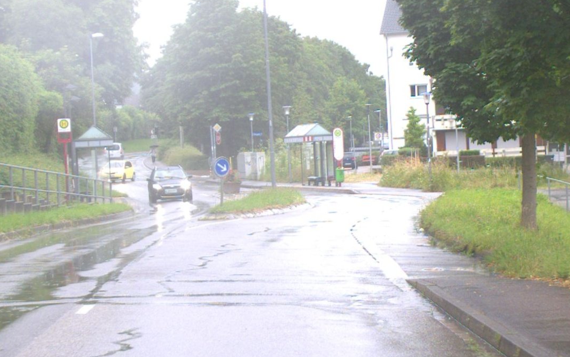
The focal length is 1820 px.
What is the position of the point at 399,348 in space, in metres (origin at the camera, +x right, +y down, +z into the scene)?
(0.87, 1.29, 13.95)

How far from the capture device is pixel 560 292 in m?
18.2

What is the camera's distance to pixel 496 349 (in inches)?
577

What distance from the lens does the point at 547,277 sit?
20992 millimetres

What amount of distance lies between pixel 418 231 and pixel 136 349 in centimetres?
2204

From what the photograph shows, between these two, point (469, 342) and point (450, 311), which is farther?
point (450, 311)

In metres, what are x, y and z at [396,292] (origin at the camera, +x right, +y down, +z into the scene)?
(1.23, 1.25, 20.18)

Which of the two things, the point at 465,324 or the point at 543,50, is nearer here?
the point at 465,324

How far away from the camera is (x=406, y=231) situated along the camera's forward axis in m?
35.8

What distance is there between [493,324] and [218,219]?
26276 millimetres

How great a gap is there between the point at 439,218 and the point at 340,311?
21442 millimetres

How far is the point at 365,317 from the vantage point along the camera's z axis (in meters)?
16.9

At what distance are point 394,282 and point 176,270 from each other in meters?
3.02

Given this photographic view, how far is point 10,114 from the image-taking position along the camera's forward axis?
65.3 metres

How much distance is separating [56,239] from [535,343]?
30.6m

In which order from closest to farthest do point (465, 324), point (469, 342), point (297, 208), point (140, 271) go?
point (469, 342)
point (465, 324)
point (140, 271)
point (297, 208)

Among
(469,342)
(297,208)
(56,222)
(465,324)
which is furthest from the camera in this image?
(297,208)

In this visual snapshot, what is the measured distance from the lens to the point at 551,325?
14739 millimetres

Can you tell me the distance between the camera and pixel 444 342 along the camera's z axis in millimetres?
15010

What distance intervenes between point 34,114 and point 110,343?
187ft

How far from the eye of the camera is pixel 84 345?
46.3 ft

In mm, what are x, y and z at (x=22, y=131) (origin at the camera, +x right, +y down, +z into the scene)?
(-9880, -1735, 68196)

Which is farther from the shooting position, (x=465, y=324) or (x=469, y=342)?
(x=465, y=324)
